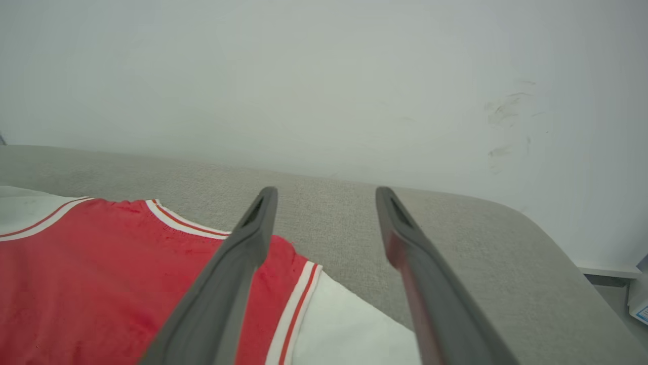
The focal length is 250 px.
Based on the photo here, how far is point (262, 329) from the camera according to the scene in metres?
0.20

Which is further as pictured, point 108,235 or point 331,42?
point 331,42

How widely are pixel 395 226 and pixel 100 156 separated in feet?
1.85

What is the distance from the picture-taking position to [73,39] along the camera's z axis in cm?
52.6

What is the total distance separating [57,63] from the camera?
56.1 centimetres

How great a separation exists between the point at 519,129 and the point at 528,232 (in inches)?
10.06

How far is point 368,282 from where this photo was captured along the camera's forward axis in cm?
24.0

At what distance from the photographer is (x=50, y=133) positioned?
0.67 meters

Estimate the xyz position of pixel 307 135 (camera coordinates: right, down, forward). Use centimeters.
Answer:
(-3.5, -10.2, 56.2)

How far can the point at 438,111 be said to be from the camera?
498mm

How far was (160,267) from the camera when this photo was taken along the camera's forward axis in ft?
0.77

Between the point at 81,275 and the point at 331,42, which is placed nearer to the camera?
the point at 81,275

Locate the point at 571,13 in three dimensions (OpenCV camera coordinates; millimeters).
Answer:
(421, -280, 388)

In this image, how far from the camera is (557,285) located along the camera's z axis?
0.26m

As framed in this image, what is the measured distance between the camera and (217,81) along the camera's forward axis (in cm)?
52.9

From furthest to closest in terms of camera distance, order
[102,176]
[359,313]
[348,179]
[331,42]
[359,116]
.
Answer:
[348,179], [359,116], [331,42], [102,176], [359,313]

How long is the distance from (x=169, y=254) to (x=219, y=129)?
401 mm

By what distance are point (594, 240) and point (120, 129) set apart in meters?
1.25

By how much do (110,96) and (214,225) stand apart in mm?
554

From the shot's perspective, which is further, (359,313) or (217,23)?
(217,23)

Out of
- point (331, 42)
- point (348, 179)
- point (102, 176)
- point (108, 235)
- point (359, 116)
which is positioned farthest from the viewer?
point (348, 179)

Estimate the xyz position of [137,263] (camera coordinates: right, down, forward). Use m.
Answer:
(-0.179, 0.081, 0.234)

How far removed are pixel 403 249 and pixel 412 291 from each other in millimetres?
13
